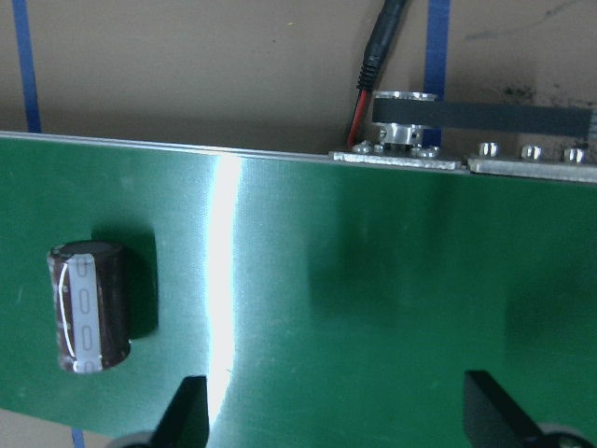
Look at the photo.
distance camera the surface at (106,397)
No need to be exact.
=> 22 cm.
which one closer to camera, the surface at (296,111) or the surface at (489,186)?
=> The surface at (489,186).
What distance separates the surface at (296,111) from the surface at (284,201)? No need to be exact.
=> 8 cm.
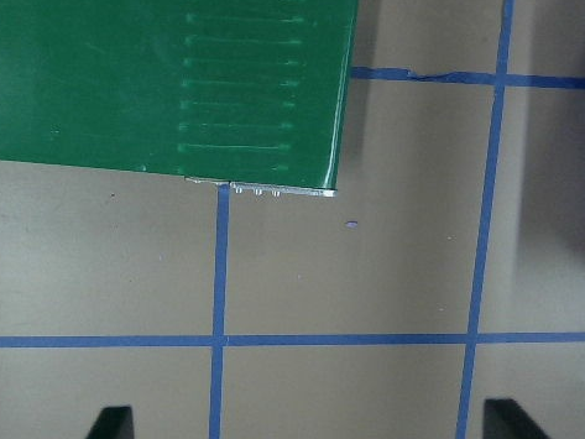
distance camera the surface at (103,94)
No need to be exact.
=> 39 cm.
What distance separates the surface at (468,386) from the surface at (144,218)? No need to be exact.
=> 35 cm.
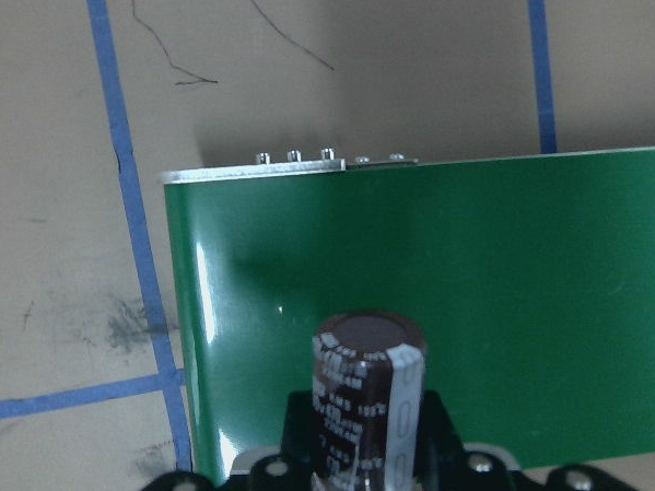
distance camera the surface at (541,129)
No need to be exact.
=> 30 cm.
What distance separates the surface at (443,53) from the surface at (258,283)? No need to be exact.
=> 17 cm.
